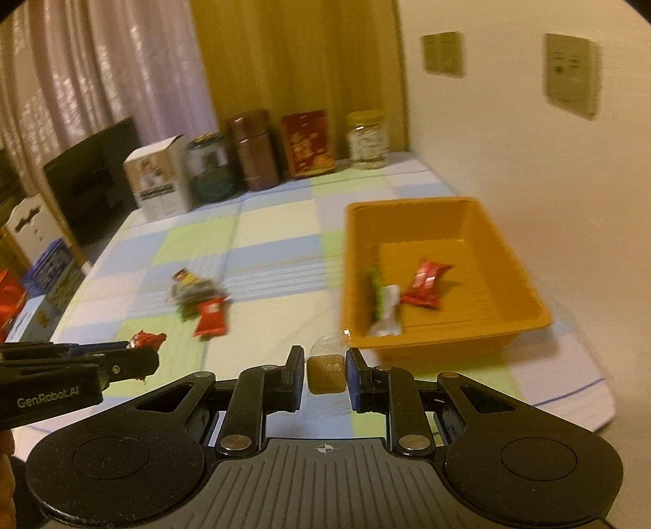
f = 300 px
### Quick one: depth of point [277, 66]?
The distance from the camera to point [277, 66] is 62.5 centimeters.

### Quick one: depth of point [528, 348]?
The distance from the camera to point [528, 348] is 29.4 centimeters.

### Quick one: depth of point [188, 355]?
The distance from the camera to point [188, 355] is 37.5 centimeters.

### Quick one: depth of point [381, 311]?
The distance from the camera to point [381, 311] is 34.3 centimeters.

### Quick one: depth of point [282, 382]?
The distance from the camera to point [282, 382] is 9.6 centimeters.

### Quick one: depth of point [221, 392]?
The distance from the camera to point [221, 392] is 8.6 centimeters.

